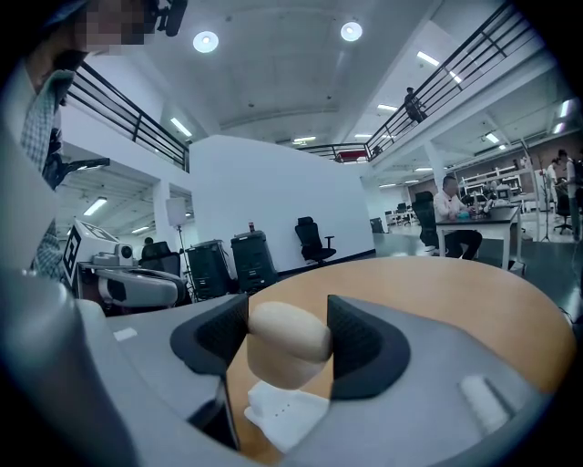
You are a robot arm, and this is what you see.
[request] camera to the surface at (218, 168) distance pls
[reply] Roughly 251 centimetres.
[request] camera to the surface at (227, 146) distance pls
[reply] Roughly 253 centimetres.
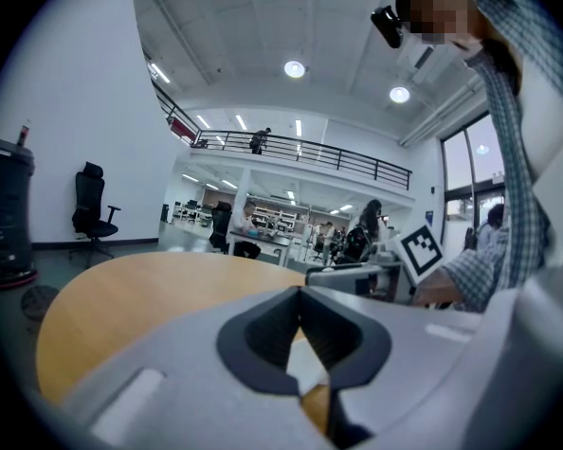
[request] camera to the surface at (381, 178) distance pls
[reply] Roughly 358 centimetres.
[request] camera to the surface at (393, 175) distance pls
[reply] Roughly 348 centimetres.
